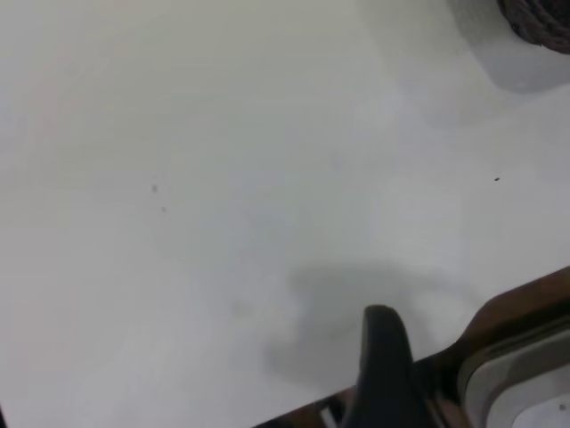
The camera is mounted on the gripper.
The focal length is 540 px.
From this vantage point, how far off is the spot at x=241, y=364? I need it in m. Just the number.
0.477
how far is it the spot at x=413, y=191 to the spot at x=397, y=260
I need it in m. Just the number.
0.061
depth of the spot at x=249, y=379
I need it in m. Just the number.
0.475
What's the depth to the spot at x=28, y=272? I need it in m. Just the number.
0.507
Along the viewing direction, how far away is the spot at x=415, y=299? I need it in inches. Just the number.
18.1
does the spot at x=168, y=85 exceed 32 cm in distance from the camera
yes
